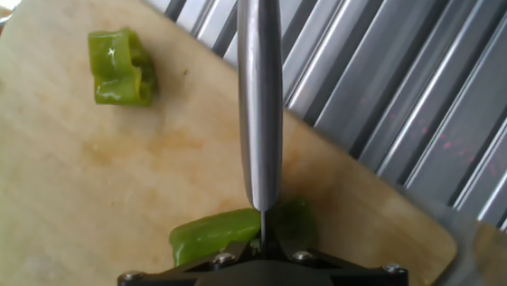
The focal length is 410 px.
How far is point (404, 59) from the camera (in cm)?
28.3
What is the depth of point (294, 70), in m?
0.285
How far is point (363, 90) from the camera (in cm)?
28.6
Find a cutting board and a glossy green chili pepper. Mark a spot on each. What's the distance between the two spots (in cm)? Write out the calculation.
Cutting board: pixel (101, 174), depth ≈ 27.5 cm
Glossy green chili pepper: pixel (121, 64), depth ≈ 24.5 cm
Offset in the image plane ≈ 7.3 cm
Depth offset = 27.5 - 24.5 = 3.0 cm
Total distance = √(offset in the image plane² + depth offset²) = √(7.3² + 3.0²) = 7.9 cm
